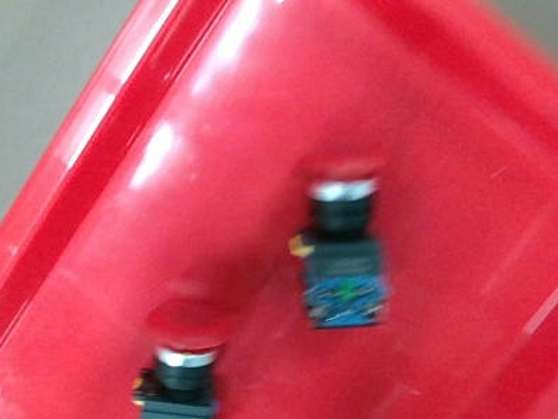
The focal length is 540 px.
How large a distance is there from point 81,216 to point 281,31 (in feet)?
0.398

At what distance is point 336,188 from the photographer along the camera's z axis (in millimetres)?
225

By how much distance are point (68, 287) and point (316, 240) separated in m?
0.119

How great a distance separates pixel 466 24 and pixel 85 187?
0.173 meters

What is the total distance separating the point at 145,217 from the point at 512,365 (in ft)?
0.654

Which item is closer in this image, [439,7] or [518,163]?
[439,7]

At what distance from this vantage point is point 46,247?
23.4 centimetres

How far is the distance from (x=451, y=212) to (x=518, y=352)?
0.278ft

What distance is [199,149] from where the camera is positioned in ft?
0.805

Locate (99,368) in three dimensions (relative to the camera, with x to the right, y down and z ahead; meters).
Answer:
(-0.089, 0.078, 0.261)

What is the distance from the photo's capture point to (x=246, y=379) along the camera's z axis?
0.881 feet

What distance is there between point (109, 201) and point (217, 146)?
56mm

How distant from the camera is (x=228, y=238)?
0.834 feet

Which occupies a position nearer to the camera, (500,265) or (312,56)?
(312,56)

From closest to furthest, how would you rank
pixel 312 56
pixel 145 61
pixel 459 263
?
1. pixel 145 61
2. pixel 312 56
3. pixel 459 263

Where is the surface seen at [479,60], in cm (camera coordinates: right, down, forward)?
(8.5, -6.3, 23.3)

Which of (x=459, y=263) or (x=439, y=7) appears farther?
(x=459, y=263)

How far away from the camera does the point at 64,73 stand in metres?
0.235

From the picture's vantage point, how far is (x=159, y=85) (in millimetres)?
234

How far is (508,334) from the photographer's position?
10.79 inches

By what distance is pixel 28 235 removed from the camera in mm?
218

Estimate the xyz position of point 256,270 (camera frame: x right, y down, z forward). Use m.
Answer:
(-0.011, 0.030, 0.258)

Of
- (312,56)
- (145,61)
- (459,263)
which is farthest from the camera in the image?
(459,263)
